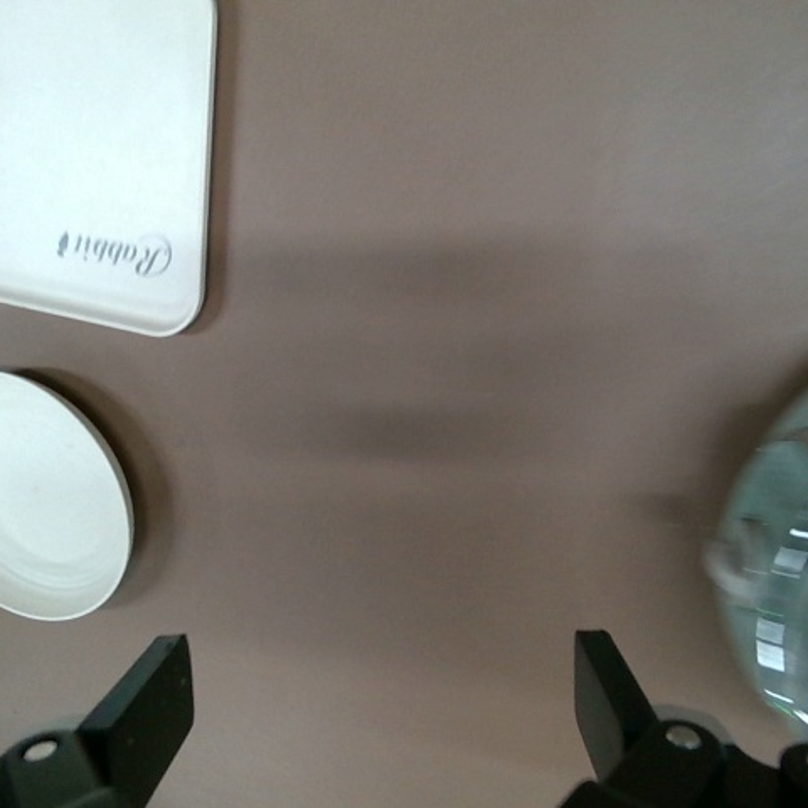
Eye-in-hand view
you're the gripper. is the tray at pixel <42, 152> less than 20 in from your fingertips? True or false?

true

